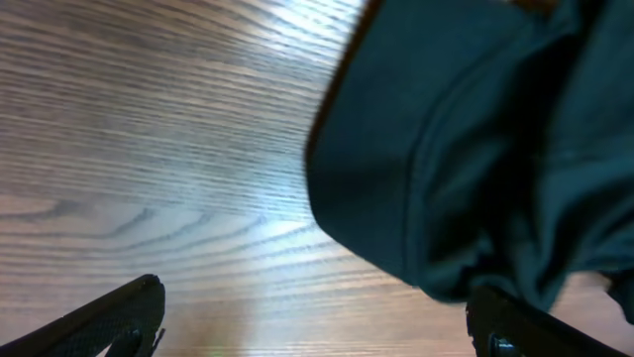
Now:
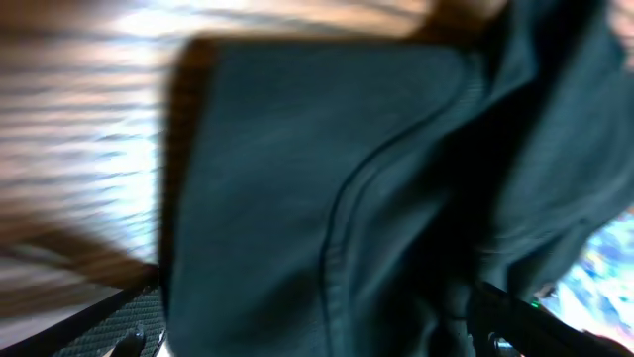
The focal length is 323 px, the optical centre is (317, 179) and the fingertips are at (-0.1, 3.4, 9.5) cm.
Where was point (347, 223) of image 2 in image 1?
[434, 130]
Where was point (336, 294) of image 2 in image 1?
[417, 178]
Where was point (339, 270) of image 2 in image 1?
[423, 163]
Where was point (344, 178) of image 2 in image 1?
[438, 93]
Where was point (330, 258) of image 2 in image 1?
[418, 152]
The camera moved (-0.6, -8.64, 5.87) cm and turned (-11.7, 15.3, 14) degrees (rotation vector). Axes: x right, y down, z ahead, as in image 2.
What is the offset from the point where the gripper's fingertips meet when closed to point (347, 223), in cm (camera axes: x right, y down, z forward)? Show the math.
Match in image 1: (434, 130)
Lens distortion: small
Corrected for the turn = (434, 130) rotated by (11.7, -15.3, -14) degrees = (324, 47)
Disparity in y = 47 − 223 = -176 px
Pixels from centre = 47 − 179 = -132 px
Depth = (focal length × move down − pixels from centre × move ahead) / disparity = (323 × (-8.64) − (-132) × 5.87) / (-176) = (-2790.72 − (-774.84)) / (-176) = -2015.88 / (-176) = 11.5 cm
Right of the camera = (x − centre x) × depth / focal length = (347 − 317) × 11.5 / 323 = 1.1 cm
Down from the camera = (y − centre y) × depth / focal length = (223 − 179) × 11.5 / 323 = 1.6 cm
From the fingertips = (right, down, depth) − fingertips = (1.1, 1.6, 11.5) − (-0.1, 3.4, 9.5) = (1.2, -1.8, 2.0) cm
If I closed now, would that point be between the fingertips? no
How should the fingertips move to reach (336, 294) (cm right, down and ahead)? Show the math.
Match in image 1: (417, 178)
Lens distortion: small
Corrected for the turn = (417, 178) rotated by (11.7, -15.3, -14) degrees = (319, 99)
Disparity in y = 99 − 294 = -195 px
Pixels from centre = 99 − 179 = -80 px
Depth = (focal length × move down − pixels from centre × move ahead) / disparity = (323 × (-8.64) − (-80) × 5.87) / (-195) = (-2790.72 − (-469.6)) / (-195) = -2321.12 / (-195) = 11.9 cm
Right of the camera = (x − centre x) × depth / focal length = (336 − 317) × 11.9 / 323 = 0.7 cm
Down from the camera = (y − centre y) × depth / focal length = (294 − 179) × 11.9 / 323 = 4.2 cm
From the fingertips = (right, down, depth) − fingertips = (0.7, 4.2, 11.9) − (-0.1, 3.4, 9.5) = (0.8, 0.8, 2.4) cm
If I closed now, would that point be between the fingertips? no
